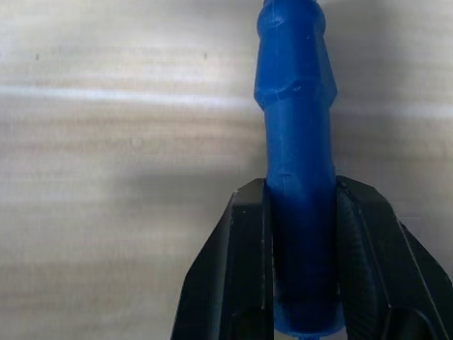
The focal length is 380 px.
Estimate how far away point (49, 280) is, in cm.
10.4
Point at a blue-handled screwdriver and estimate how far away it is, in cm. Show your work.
Location: (297, 165)
Endpoints: (266, 186), (335, 184)
Apparent size = sqrt((335 - 266)**2 + (186 - 184)**2) = 69 px
True size ~ 1.6 cm
Distance = focal length * true size / apparent size = 380 * 1.6 / 69 = 8.8 cm
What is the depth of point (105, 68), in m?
0.118
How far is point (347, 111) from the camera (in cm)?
11.6
